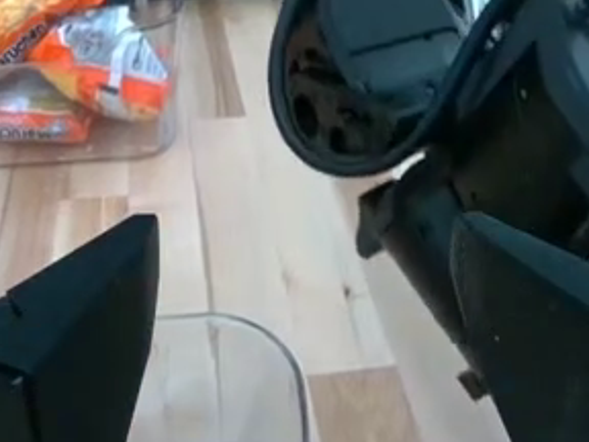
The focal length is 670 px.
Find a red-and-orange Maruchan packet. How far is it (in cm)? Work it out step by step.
Location: (95, 58)
Edges: (63, 20), (156, 113)
Size in pixels = √((156 − 63)² + (113 − 20)²) = 132 px
True size ≈ 8.8 cm
Distance from the camera = focal length × true size ÷ size in pixels = 670 × 8.8 ÷ 132 = 44.7 cm
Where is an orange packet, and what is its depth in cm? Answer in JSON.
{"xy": [21, 113], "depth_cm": 45.5}
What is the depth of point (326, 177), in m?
0.459
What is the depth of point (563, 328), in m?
0.075
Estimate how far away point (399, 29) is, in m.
0.262
